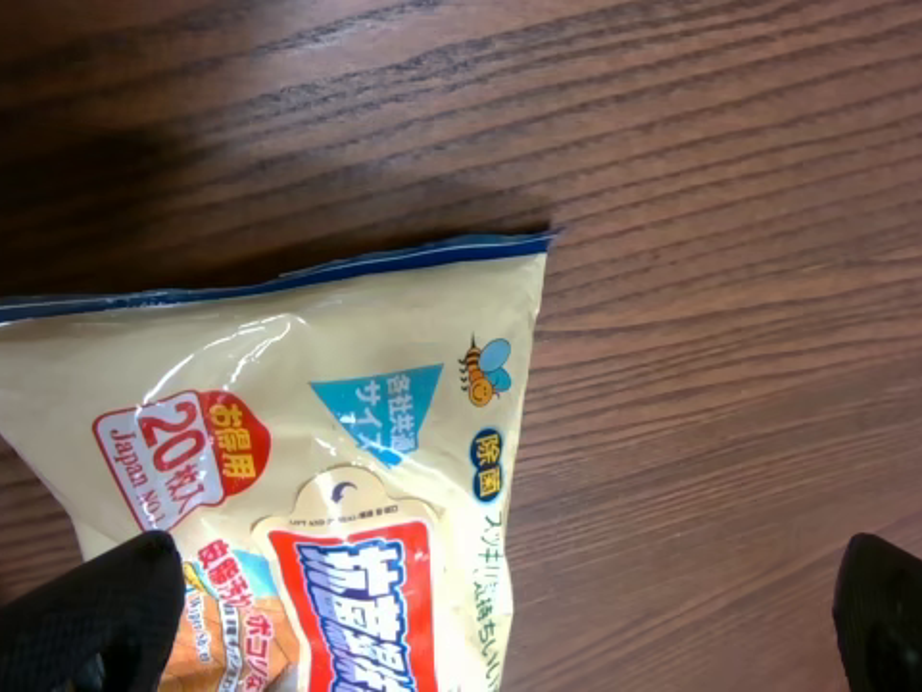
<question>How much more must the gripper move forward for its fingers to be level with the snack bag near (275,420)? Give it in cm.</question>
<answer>5.1 cm</answer>
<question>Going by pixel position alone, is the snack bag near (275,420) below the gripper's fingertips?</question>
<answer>No</answer>
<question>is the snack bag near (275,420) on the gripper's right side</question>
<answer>No</answer>
